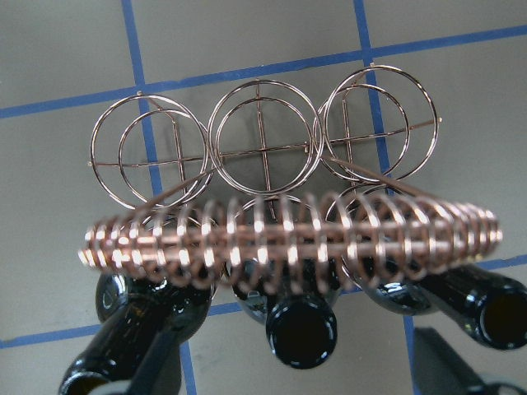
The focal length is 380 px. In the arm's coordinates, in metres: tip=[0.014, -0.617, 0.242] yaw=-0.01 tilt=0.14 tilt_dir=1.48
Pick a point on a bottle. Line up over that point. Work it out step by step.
Bottle: pixel (299, 321)
Going straight down, the gripper lands at: (293, 335)
Gap right in the image ≈ 0.001 m
Gap up in the image ≈ 0.010 m
Image right, in the arm's axes = (cos(yaw), sin(yaw)) = (cos(-0.01), sin(-0.01)) = (1.000, -0.010)
Image up, in the arm's axes = (-sin(yaw), cos(yaw)) = (0.010, 1.000)
Move = gap right × image right + gap up × image up = 0.001 × (1.000, -0.010) + 0.010 × (0.010, 1.000) = (0.001, 0.010) m
Goal = tip + move = (0.014, -0.617) + (0.001, 0.010) = (0.015, -0.607) m
Distance to move = √(0.001² + 0.010²) = 0.010 m
Already lined up (within 0.02 m)? 0.010 < 0.02, so yes
